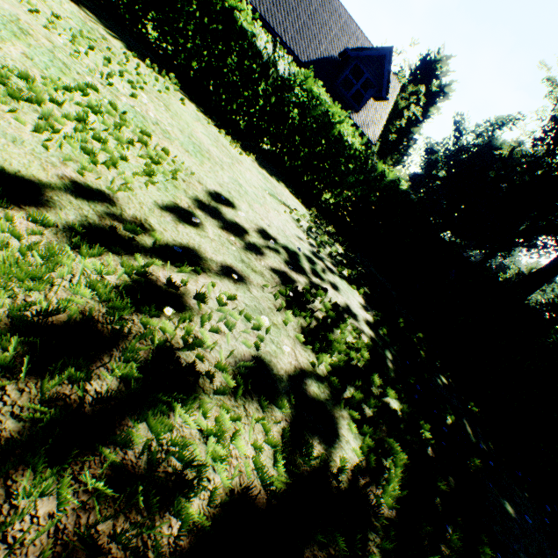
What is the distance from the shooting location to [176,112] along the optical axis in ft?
16.2

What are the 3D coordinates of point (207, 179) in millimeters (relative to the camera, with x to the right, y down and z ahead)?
(-986, -1376, 3895)

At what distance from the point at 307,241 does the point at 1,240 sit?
4336 mm

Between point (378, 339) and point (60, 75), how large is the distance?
512 centimetres

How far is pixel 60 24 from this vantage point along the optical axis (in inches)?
170

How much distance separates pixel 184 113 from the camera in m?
5.31

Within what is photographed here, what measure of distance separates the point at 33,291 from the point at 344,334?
2916 millimetres

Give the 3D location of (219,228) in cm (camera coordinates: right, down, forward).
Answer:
(-67, -57, 317)

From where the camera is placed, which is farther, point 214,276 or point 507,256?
point 507,256

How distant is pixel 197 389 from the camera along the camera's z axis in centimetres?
148

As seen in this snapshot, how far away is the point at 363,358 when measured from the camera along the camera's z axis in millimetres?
3325

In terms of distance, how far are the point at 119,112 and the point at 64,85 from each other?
65 centimetres

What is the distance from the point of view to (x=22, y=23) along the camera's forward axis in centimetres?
321

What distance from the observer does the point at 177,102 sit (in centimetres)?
547

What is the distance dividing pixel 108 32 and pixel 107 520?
25.8ft

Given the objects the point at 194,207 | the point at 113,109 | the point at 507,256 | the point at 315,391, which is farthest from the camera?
the point at 507,256

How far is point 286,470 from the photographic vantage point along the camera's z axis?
1.58 m

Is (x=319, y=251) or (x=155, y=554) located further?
(x=319, y=251)

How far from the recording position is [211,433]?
1402mm

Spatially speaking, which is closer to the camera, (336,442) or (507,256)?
(336,442)

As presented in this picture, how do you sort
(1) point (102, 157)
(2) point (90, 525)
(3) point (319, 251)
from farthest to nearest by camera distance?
(3) point (319, 251) > (1) point (102, 157) > (2) point (90, 525)

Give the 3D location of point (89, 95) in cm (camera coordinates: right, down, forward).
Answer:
(-212, -205, 314)

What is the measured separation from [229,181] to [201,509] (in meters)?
4.10
